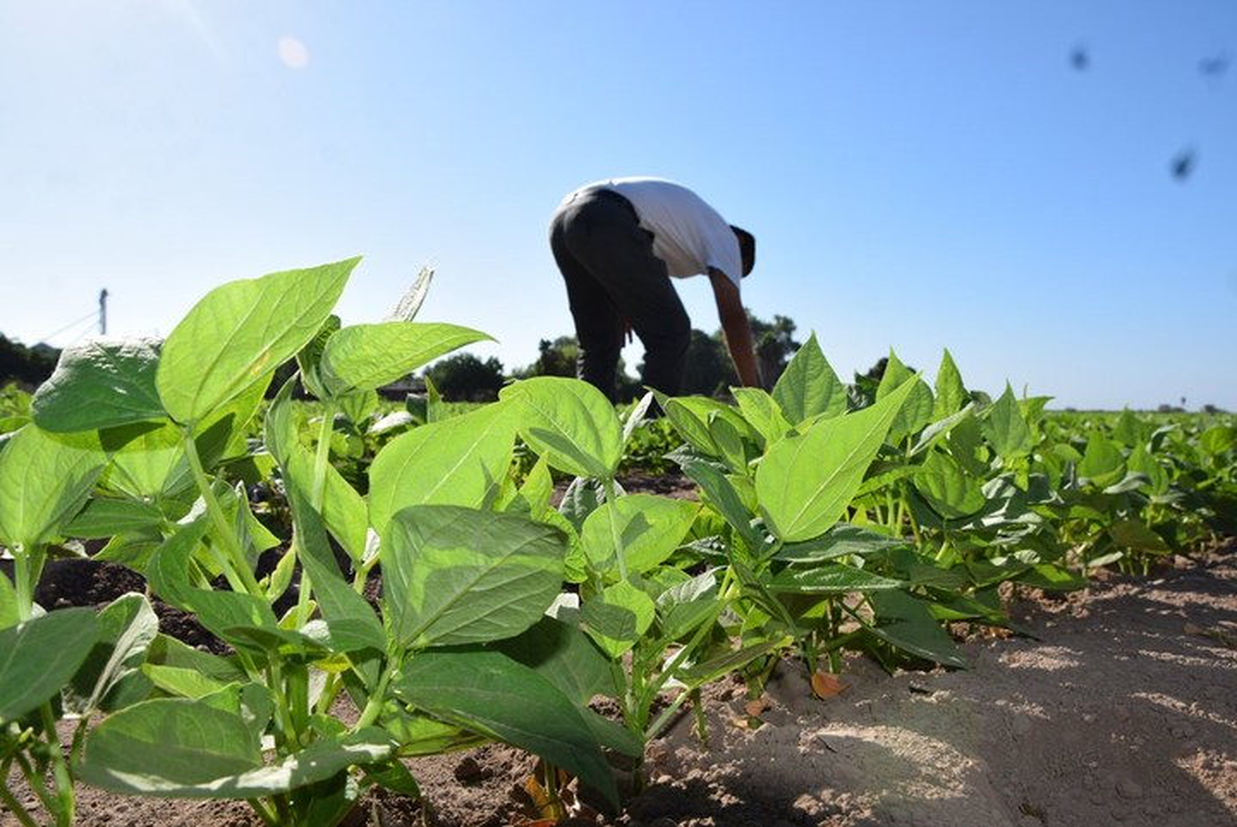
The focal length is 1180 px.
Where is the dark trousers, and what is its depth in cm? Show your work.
Position in the image: (617, 291)
Edges: (579, 193), (664, 392)
Size in pixels = √((664 - 579)² + (392 - 193)²) = 216 px
Physical size ≈ 70.7 cm
Distance from the camera = focal length · physical size / size in pixels = 1180 · 70.7 / 216 = 386.2 cm
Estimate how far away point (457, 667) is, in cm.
140.3
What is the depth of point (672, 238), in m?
4.203
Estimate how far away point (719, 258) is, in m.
4.326
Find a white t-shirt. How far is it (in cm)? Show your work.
Position in the image: (681, 227)
Edges: (610, 179), (741, 277)
Size in pixels = √((741 - 610)² + (277 - 179)²) = 164 px
Physical size ≈ 58.3 cm
Distance from the camera = focal length · physical size / size in pixels = 1180 · 58.3 / 164 = 419.5 cm
